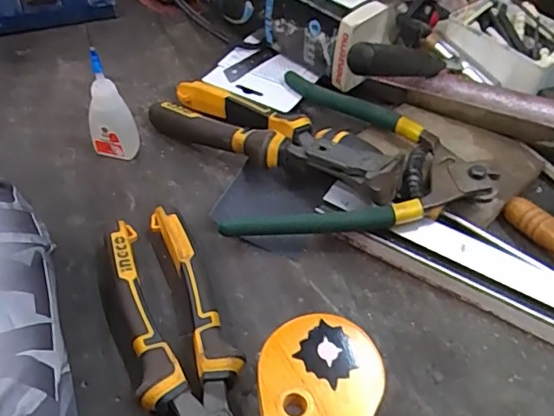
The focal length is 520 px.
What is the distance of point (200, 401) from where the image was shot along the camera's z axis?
0.273 metres

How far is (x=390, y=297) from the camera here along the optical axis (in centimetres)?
34.1

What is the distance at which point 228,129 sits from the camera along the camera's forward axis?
39.0cm

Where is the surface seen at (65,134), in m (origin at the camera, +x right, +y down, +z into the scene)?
(-0.173, -0.060, 0.428)

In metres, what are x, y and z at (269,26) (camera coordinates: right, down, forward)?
(-0.007, -0.162, 0.468)

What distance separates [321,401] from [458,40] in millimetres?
371

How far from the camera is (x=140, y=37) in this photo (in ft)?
1.722

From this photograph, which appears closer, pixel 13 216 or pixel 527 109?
pixel 13 216

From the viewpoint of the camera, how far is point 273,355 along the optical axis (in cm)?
23.0

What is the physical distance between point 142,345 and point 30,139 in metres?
0.229

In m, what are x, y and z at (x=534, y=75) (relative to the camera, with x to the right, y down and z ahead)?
(0.214, -0.110, 0.437)

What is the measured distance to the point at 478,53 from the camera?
1.520 feet

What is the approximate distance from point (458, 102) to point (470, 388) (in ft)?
0.756

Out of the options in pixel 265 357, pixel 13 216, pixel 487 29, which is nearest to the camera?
pixel 265 357

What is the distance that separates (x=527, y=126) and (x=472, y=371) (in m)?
0.215

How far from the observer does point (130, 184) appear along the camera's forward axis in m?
0.394

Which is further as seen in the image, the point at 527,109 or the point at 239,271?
the point at 527,109

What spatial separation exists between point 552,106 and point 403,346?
0.222 meters

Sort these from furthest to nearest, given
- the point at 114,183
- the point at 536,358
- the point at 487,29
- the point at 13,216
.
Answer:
the point at 487,29
the point at 114,183
the point at 536,358
the point at 13,216

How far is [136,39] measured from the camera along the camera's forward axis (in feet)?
1.732

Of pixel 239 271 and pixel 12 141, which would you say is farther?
pixel 12 141

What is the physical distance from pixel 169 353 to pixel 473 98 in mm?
302

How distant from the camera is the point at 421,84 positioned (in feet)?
1.422
